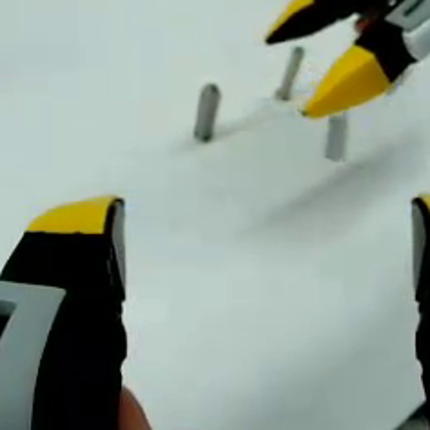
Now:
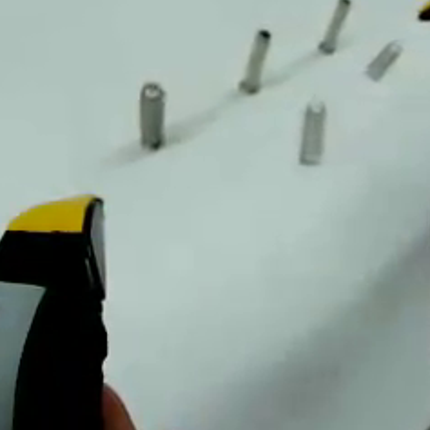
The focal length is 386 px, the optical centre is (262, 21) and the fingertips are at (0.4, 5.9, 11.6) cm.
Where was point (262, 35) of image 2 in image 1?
[297, 51]
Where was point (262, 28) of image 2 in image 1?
[296, 45]
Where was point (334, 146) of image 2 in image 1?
[355, 150]
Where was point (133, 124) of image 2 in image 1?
[190, 117]
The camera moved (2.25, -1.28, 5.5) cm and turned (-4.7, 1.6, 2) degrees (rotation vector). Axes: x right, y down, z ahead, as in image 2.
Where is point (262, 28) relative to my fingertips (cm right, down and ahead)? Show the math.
Match in image 1: (296, 45)
Lens distortion: too large to triangulate
Depth ≈ 37.1 cm
Right of the camera = (x - centre x) * depth / focal length = (262 - 262) * 37.1 / 386 = 0.0 cm
Down from the camera = (y - centre y) * depth / focal length = (28 - 21) * 37.1 / 386 = 0.7 cm
Offset = (right, down, depth) - fingertips = (0.0, 0.7, 37.1) - (0.4, 5.9, 11.6) = (-0.4, -5.2, 25.5) cm
Between the fingers? no
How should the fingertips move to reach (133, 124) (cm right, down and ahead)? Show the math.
Match in image 1: (190, 117)
Lens distortion: too large to triangulate
Depth ≈ 25.9 cm
Right of the camera ≈ -9.2 cm
Down from the camera ≈ 7.3 cm
Offset = (right, down, depth) - fingertips = (-9.2, 7.3, 25.9) - (0.4, 5.9, 11.6) = (-9.6, 1.4, 14.3) cm
Between the fingers? no
